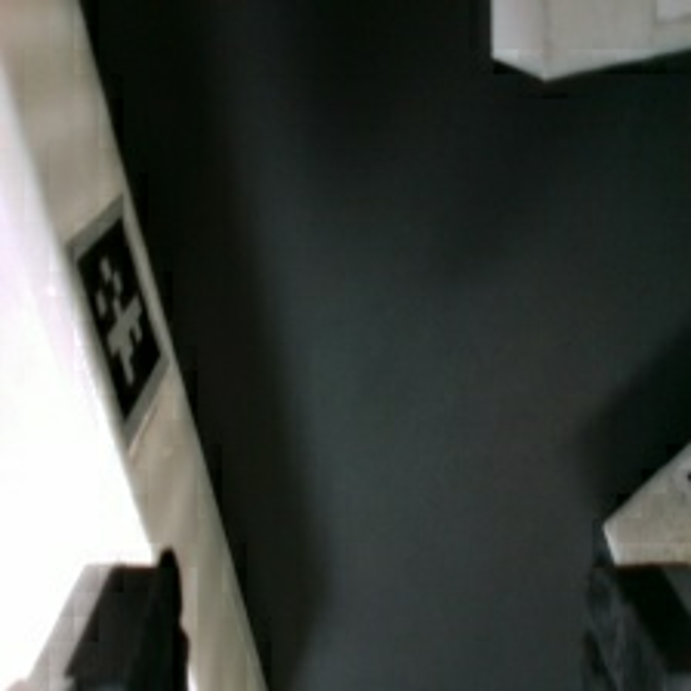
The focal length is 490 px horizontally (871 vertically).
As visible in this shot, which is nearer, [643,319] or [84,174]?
[84,174]

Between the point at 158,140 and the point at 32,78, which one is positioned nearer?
the point at 32,78

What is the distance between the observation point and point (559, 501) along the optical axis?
5.22 inches

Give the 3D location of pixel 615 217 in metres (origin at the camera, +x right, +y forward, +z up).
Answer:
(0.063, 0.117, 0.016)

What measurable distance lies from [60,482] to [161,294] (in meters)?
0.042

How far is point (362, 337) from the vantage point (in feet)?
0.401

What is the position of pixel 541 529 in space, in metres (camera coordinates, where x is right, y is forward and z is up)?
(0.053, 0.134, -0.029)

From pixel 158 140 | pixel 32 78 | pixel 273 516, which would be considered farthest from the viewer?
pixel 273 516

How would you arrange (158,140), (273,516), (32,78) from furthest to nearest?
(273,516)
(158,140)
(32,78)

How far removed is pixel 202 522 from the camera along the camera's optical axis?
0.123 m

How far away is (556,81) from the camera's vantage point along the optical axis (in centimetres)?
11.0

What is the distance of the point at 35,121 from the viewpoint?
0.087 metres

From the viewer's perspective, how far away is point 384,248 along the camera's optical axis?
0.386 feet

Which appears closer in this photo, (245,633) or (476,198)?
(476,198)

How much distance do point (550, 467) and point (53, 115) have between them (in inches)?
4.86

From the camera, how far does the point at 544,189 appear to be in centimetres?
11.5

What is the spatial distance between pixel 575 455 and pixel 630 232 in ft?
0.114

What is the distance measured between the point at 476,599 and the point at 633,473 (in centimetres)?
4.6

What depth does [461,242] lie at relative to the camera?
118 millimetres

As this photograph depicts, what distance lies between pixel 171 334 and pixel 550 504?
0.337ft

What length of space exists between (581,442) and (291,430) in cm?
7.6

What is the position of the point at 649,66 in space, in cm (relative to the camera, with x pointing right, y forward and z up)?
(6.7, 11.0, 3.5)

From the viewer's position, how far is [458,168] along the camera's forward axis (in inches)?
4.49
